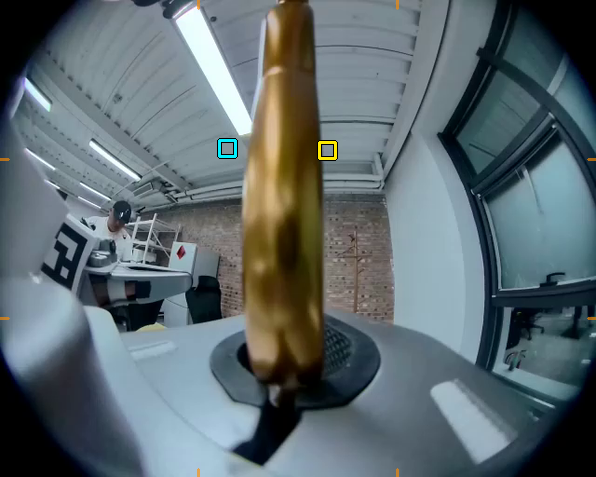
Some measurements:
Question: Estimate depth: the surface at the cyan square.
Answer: Roughly 5.2 feet.

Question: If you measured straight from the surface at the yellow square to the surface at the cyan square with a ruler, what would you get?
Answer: Roughly 4.4 feet.

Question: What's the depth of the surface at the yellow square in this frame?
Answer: Roughly 5.3 feet.

